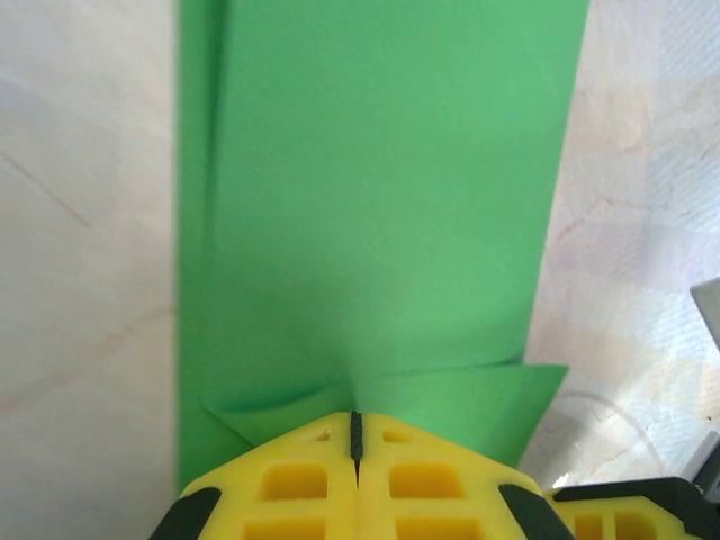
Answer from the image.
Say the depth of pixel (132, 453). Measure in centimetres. 6.8 cm
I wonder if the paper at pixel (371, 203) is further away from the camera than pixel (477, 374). no
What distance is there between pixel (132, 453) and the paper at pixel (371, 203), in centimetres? 5.9 cm
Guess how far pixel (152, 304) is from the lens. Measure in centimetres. 6.5 cm
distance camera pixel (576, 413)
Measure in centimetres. 16.9 cm
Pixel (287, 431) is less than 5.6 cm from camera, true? no
